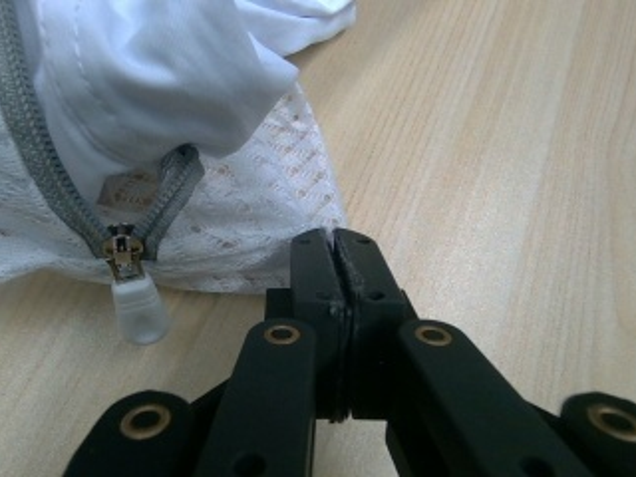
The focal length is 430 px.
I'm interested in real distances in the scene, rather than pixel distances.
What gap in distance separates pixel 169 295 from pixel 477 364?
6.5 cm

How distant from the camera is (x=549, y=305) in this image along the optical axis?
0.419 feet

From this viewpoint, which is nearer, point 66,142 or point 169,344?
point 66,142

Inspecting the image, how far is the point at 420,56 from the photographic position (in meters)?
0.150

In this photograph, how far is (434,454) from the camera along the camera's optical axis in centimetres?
6.2

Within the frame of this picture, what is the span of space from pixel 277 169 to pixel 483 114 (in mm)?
82

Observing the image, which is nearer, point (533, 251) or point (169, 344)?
point (169, 344)

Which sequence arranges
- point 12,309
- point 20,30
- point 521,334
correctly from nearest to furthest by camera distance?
point 20,30 < point 12,309 < point 521,334

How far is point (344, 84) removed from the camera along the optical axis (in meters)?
0.140

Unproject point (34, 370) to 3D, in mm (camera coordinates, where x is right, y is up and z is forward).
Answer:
(-66, -31, 96)

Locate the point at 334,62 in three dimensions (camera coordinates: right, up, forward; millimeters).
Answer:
(5, 58, 142)

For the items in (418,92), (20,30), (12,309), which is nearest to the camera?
(20,30)

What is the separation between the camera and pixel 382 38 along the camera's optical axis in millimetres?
150

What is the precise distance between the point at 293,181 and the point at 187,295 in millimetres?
37

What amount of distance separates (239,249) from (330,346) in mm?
32

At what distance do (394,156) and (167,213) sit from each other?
0.074 m

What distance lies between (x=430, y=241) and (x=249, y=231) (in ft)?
0.185

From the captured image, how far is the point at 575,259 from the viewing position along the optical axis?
13.4 cm

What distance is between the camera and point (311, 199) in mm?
105

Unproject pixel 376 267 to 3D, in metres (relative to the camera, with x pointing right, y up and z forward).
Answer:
(0.011, -0.006, 0.085)

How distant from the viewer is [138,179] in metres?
0.093

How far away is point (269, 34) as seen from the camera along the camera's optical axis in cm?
11.5

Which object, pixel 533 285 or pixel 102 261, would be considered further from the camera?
pixel 533 285
